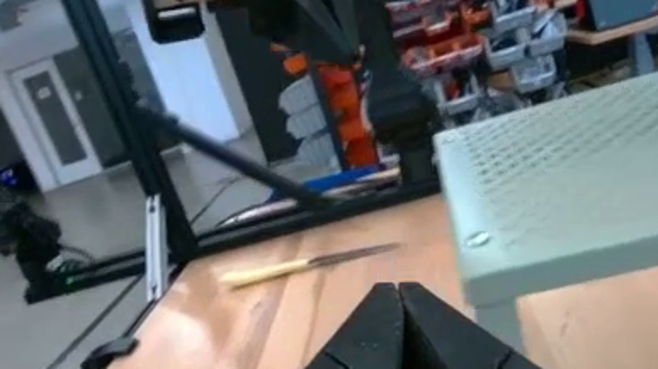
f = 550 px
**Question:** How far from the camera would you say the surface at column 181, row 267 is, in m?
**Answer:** 0.82

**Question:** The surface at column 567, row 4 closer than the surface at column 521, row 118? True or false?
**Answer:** false

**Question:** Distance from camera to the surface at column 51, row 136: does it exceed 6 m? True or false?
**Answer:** false

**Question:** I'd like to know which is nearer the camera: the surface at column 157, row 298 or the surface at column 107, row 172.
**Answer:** surface at column 157, row 298

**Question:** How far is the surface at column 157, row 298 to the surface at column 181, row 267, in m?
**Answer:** 0.11

